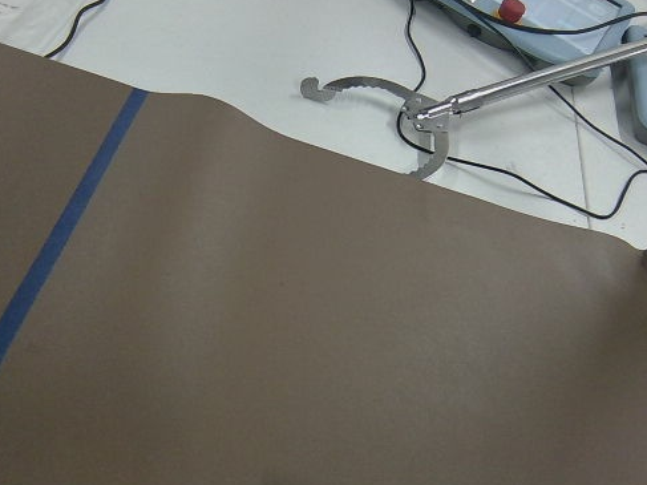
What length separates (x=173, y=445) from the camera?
275 millimetres

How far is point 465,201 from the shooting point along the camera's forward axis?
0.43m

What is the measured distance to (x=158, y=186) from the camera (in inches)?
14.23

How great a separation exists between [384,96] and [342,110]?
60mm

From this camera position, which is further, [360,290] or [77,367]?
[360,290]

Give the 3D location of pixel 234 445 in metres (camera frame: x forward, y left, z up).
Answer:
(0.282, 0.041, -0.095)

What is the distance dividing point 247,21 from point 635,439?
1.743ft

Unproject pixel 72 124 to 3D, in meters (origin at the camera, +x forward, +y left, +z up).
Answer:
(0.373, 0.151, 0.071)

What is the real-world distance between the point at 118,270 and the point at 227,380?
3.26 inches

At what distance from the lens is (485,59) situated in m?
0.74

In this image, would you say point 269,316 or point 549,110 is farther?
point 549,110

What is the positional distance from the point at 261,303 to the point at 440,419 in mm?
113

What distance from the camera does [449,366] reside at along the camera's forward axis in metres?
0.34

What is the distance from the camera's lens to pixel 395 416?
0.31m

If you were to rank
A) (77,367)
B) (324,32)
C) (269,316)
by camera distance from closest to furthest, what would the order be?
1. (77,367)
2. (269,316)
3. (324,32)

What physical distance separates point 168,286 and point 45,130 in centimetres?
12.7

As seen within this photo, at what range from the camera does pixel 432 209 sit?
41.3cm

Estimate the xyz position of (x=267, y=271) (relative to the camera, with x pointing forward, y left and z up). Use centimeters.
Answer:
(34.7, 3.1, -1.7)

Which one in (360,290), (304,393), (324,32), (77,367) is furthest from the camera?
(324,32)

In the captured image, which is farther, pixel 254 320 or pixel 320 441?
pixel 254 320

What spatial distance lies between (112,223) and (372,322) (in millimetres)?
154

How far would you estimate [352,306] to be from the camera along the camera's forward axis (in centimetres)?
34.8

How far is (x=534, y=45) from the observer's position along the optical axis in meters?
0.73
